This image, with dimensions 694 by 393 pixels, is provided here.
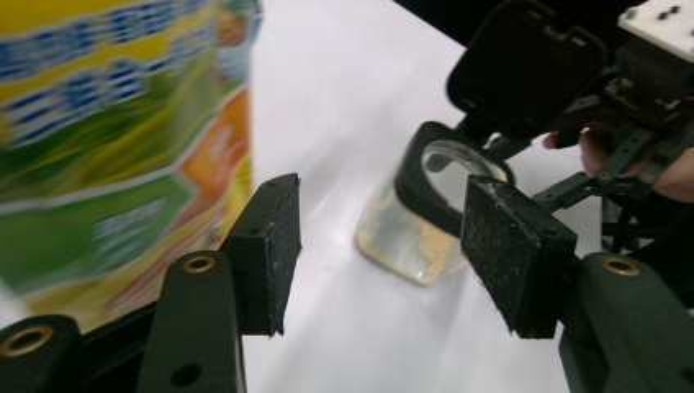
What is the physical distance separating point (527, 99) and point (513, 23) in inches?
1.84

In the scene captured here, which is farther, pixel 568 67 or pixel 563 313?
pixel 568 67

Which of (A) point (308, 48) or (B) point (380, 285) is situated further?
(A) point (308, 48)

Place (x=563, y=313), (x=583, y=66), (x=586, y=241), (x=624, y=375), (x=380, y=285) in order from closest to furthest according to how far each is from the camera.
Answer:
(x=624, y=375), (x=563, y=313), (x=583, y=66), (x=380, y=285), (x=586, y=241)

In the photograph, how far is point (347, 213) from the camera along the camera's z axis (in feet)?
0.903

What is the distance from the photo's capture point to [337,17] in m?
0.427

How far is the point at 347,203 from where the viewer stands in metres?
0.280

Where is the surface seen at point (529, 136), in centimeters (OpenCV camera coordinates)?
(12.2, -4.0, 23.7)

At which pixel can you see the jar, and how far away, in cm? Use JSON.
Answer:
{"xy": [421, 225], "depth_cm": 21.1}

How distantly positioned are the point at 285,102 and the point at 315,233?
13.1cm

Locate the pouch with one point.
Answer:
[107, 123]

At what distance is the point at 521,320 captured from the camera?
7.8 cm

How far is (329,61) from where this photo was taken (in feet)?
1.227

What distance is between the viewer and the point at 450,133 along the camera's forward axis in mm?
238

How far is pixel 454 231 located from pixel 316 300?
9.7 centimetres

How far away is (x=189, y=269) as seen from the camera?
2.70 inches

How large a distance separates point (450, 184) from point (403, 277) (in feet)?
0.268

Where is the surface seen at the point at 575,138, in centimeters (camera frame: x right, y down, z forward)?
(18.5, -4.7, 28.6)

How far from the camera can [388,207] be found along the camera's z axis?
0.220m
